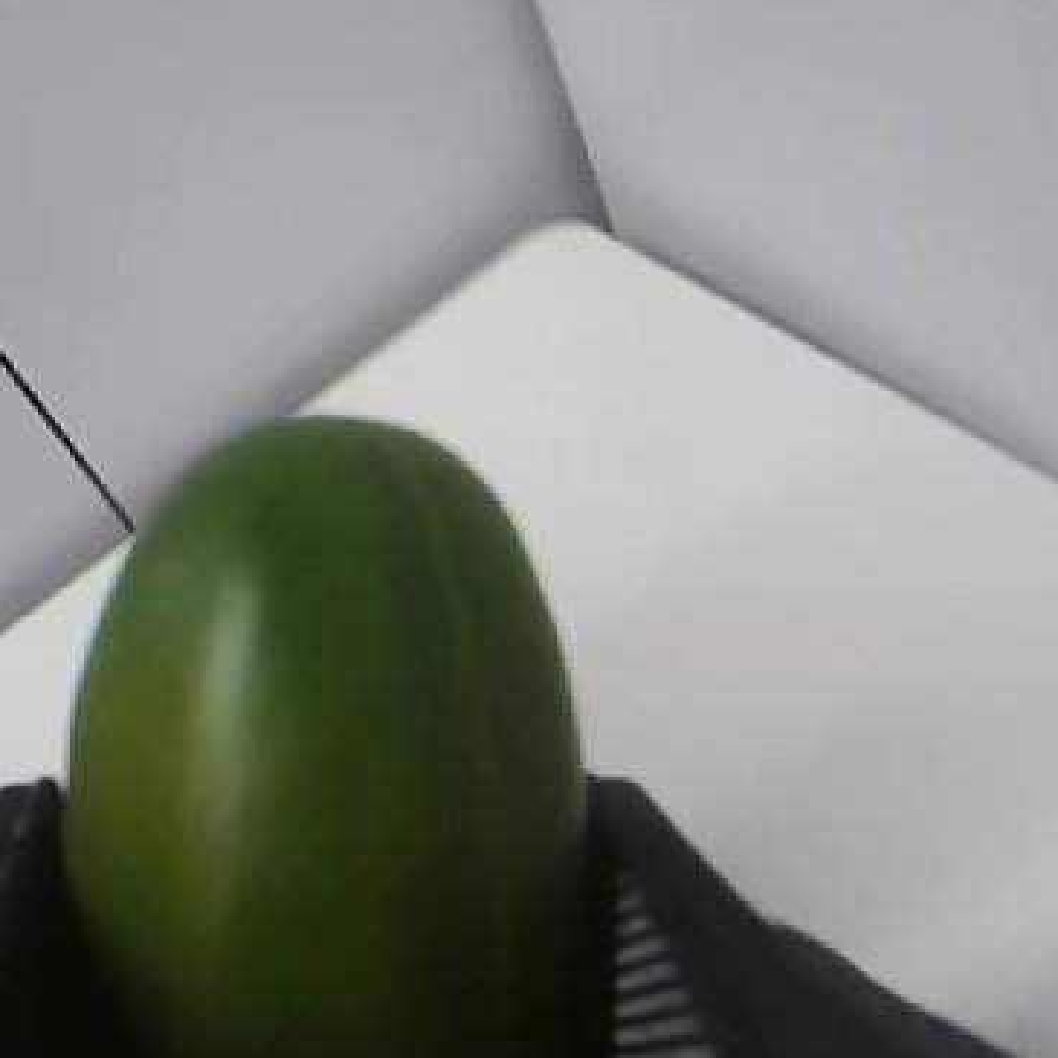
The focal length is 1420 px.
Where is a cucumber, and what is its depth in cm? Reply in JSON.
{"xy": [326, 813], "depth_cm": 9.3}
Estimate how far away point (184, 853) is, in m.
0.096
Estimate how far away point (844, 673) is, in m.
0.520
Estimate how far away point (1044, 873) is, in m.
0.446
